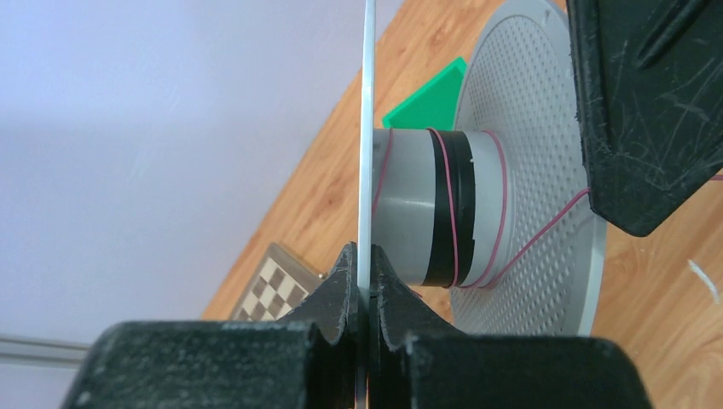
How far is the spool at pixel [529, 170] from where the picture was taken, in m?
roughly 0.140 meters

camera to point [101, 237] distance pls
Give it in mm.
roughly 580 millimeters

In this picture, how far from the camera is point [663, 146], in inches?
roughly 2.9 inches

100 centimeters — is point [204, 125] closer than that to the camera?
yes

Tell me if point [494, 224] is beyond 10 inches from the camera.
no

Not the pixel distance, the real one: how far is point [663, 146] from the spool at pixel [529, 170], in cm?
roughly 6.6 centimeters

